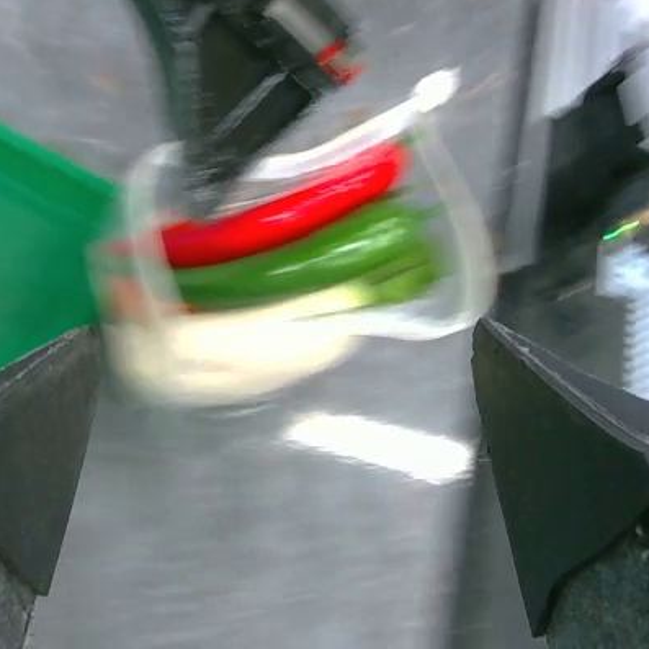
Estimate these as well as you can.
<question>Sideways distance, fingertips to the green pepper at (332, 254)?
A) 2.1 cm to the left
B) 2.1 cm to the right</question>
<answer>B</answer>
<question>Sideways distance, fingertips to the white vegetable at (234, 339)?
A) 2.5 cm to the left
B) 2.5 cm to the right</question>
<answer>A</answer>
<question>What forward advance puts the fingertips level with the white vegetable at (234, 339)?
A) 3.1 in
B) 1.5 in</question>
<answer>A</answer>
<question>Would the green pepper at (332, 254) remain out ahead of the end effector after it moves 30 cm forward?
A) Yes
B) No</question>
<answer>B</answer>
